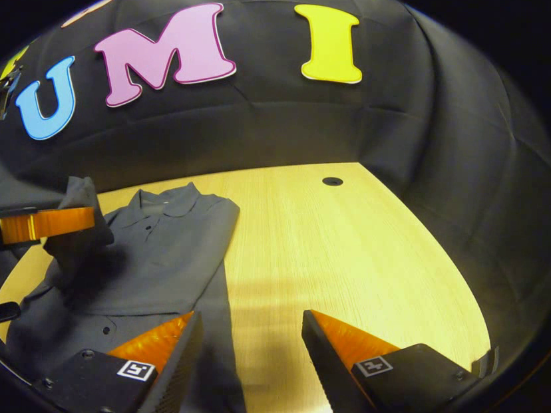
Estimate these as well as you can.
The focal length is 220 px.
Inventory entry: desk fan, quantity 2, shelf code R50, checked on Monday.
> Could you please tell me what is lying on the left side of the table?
A dark grey collared shirt
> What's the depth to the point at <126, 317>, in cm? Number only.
21
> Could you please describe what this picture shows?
A wide-angle view from a gripper shows a dark grey collared shirt on a light wooden table, with colourful letters on a black fabric backdrop behind it.
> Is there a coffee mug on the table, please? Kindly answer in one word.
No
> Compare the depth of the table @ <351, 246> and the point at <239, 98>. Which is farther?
point at <239, 98>
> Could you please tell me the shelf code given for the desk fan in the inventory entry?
The shelf code for the desk fan is R50.
